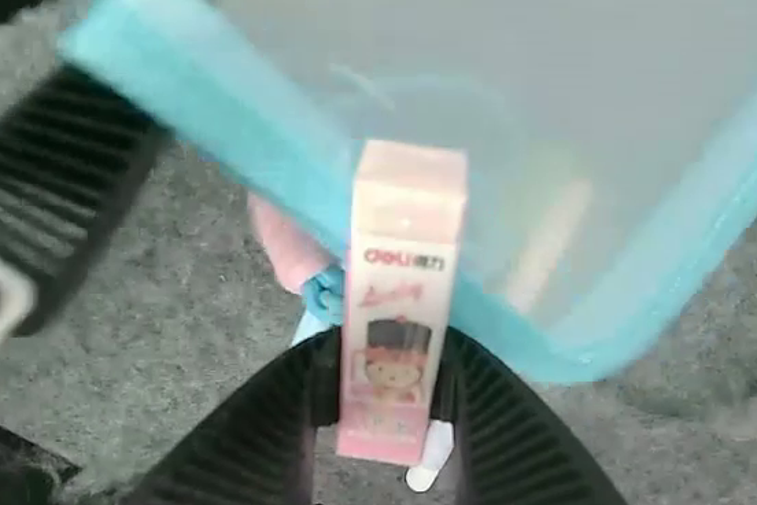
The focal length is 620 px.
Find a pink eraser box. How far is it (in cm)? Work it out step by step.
Position in the image: (397, 319)
Opposite edges: (345, 295), (447, 310)
Apparent size = √((447 − 345)² + (310 − 295)²) = 103 px
Actual size ≈ 1.8 cm
Depth = focal length × actual size ÷ apparent size = 620 × 1.8 ÷ 103 = 10.8 cm
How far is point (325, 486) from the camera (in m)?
0.27
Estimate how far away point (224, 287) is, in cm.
22.7
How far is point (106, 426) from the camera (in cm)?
25.6
